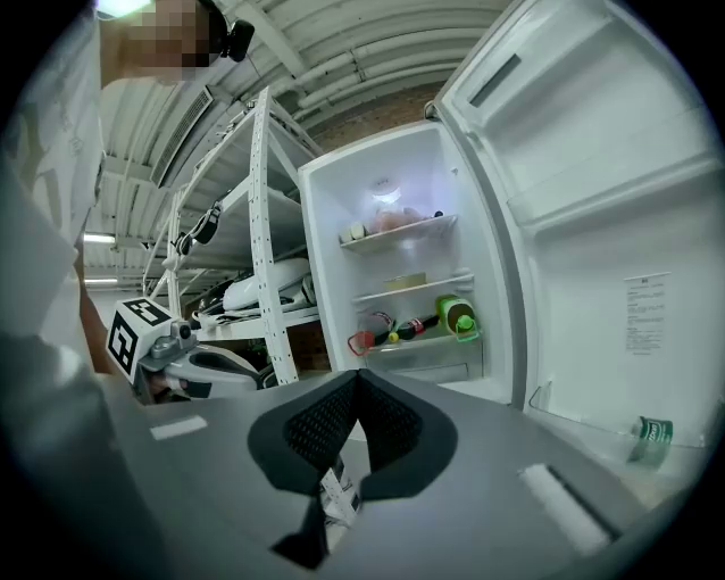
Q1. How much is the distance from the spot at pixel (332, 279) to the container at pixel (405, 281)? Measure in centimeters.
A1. about 24.3 cm

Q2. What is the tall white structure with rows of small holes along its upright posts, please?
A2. A metal shelving unit

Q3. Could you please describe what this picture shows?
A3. A wide-angle view past a dark gripper shows an open white refrigerator with food and drinks inside, next to white metal shelving and a person holding a device with black-and-white markers.

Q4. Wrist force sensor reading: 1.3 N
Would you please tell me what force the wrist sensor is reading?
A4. The wrist force sensor is reading 1.3 N.

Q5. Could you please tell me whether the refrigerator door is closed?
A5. No, the refrigerator door is open.

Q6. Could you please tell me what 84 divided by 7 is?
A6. 12

